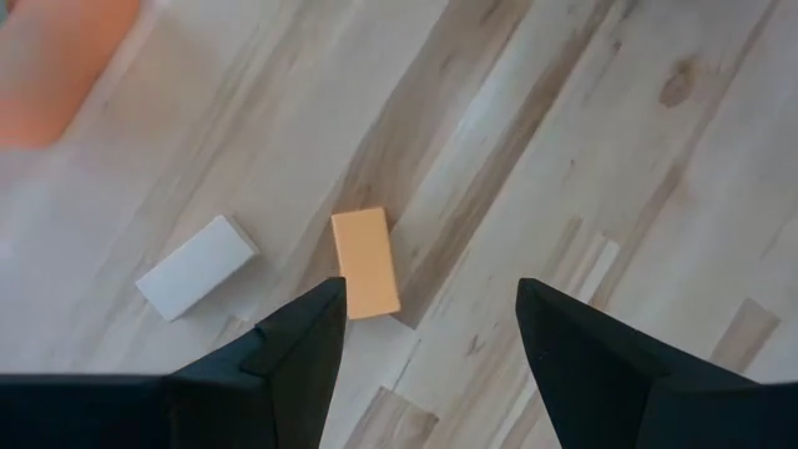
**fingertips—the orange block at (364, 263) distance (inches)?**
The fingertips are 4.8 inches from the orange block at (364, 263).

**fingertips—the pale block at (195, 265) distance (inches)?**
The fingertips are 6.6 inches from the pale block at (195, 265).

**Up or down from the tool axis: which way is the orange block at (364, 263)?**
To aim directly at the orange block at (364, 263), the end effector must shift, in its own frame, down.

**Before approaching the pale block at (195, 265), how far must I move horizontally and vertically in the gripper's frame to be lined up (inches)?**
In gripper coordinates, pointing the fingers straight at the pale block at (195, 265) calls for a shift of 4.9 inches to the left and 1.6 inches down.

